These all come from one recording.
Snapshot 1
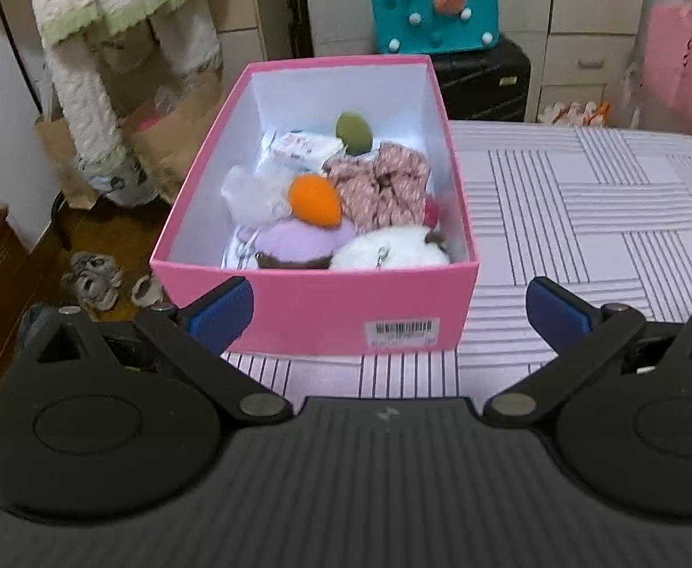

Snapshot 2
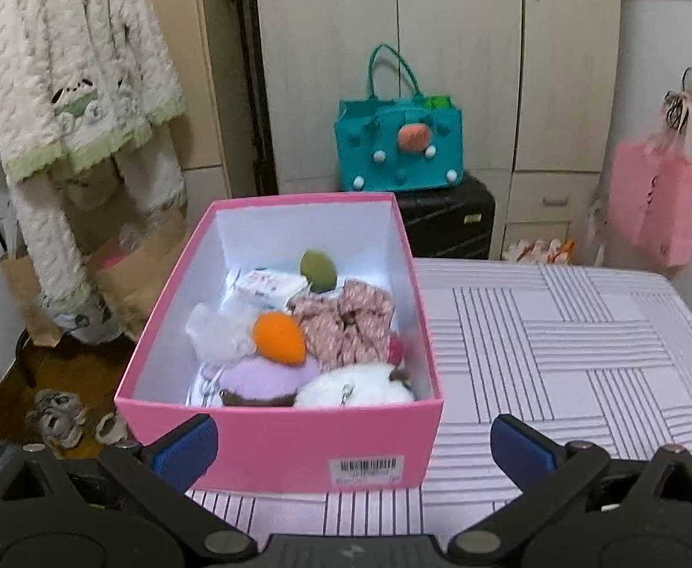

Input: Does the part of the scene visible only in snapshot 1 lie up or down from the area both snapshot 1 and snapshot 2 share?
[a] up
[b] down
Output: [b]
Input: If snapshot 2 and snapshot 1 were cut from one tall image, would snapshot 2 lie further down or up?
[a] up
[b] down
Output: [a]
